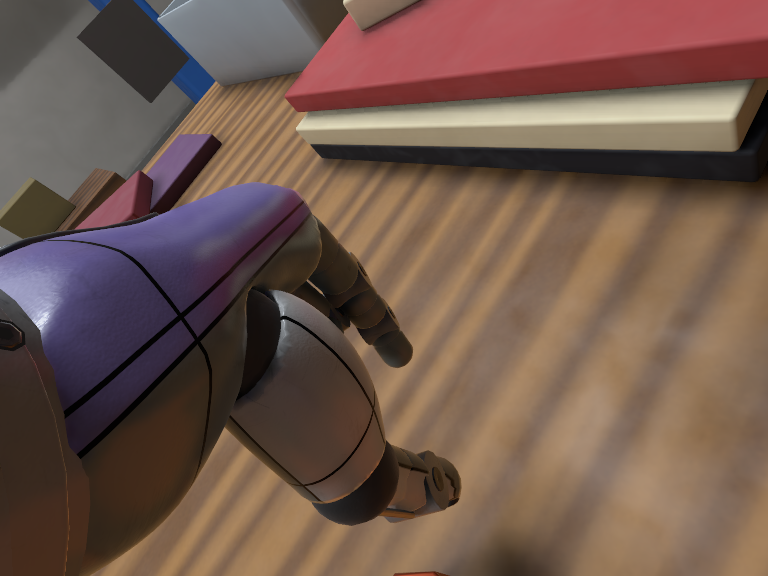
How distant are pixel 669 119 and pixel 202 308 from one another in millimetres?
271

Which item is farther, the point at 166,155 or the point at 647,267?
the point at 166,155

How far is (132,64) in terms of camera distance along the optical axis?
1.80 m

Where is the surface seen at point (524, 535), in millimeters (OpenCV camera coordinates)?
(68, 120, 234)

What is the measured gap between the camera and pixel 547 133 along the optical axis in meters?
0.31

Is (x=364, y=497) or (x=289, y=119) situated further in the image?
(x=289, y=119)

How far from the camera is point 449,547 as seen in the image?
0.823ft

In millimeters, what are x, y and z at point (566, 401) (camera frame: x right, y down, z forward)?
(98, 61, 257)

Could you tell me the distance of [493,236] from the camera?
0.35 metres

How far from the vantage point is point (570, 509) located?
0.23 meters

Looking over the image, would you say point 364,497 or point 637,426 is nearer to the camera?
point 364,497

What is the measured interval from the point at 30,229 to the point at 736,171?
73.72 inches

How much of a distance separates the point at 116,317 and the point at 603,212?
30.7 centimetres

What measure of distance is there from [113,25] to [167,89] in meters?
2.43

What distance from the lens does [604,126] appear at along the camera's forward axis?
0.925ft

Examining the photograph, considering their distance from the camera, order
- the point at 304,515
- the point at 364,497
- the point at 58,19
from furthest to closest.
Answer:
the point at 58,19, the point at 304,515, the point at 364,497

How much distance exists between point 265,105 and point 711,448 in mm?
766

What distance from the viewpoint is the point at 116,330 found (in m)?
0.06

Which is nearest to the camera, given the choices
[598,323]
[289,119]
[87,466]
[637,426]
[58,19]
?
[87,466]

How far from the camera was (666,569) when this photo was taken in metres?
0.20

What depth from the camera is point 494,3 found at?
37.1 centimetres

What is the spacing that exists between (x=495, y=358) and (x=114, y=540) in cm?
25.7

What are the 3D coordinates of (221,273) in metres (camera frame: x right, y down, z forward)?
(-0.028, -0.002, 0.082)
